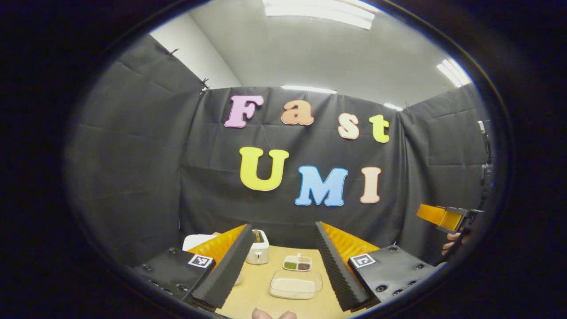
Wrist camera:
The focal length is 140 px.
Of the point at (272, 101) and the white chopstick holder near (258, 252), which lies nearer to the camera?
white chopstick holder near (258, 252)
Of the point at (390, 120) and the point at (184, 116), which lies nearer to the camera?
point at (390, 120)
Of the point at (314, 206) and the point at (249, 126), which lies nearer to the camera?
point at (314, 206)
How much distance separates the camera from the point at (197, 219)? Give it in meters. No need to be exact. Leave out the unit.
0.91
Give me the range from the camera to the point at (239, 165). Give it in meters. No need to be exact. Leave out the unit.
0.99
